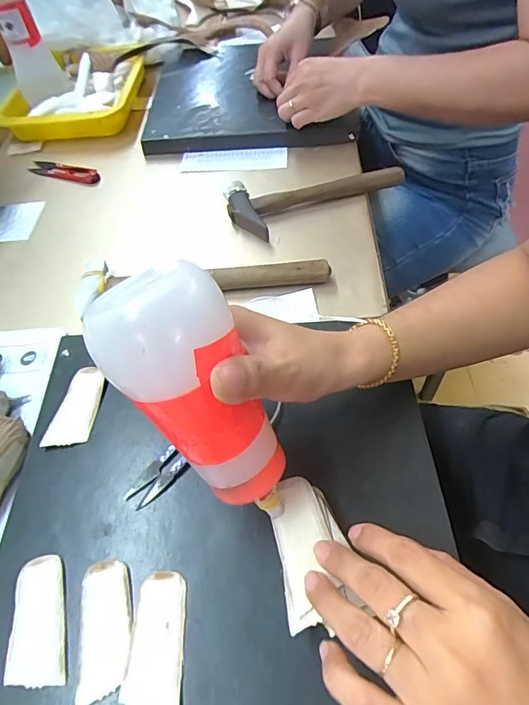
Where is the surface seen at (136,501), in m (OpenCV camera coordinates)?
(-0.090, 0.105, 0.312)

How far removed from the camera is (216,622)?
0.266 metres

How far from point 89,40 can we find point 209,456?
33.48 inches

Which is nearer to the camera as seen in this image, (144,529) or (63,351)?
(144,529)

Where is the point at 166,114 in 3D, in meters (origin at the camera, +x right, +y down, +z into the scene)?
(-0.137, -0.333, 0.615)

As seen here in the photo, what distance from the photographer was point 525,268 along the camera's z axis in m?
0.326

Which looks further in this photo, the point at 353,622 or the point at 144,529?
the point at 144,529

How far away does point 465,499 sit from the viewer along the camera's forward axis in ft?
1.291

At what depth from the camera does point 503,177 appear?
0.658 m

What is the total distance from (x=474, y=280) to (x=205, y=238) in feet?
1.091

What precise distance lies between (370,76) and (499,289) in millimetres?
336

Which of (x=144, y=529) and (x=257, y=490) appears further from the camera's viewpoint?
(x=144, y=529)

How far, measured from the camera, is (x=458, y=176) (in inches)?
25.25

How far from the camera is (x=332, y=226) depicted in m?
0.510

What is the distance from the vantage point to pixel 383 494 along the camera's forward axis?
11.98 inches

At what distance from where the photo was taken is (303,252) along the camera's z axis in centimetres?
48.3

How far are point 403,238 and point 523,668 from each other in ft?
1.861

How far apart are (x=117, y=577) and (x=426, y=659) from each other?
0.623ft

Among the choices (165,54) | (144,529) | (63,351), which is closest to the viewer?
(144,529)

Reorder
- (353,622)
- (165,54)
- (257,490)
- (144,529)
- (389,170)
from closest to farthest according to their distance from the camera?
(353,622) < (257,490) < (144,529) < (389,170) < (165,54)

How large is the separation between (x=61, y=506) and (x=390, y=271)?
0.532m

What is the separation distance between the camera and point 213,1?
911mm

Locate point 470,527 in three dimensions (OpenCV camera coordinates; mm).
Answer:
(174, 148, 373)
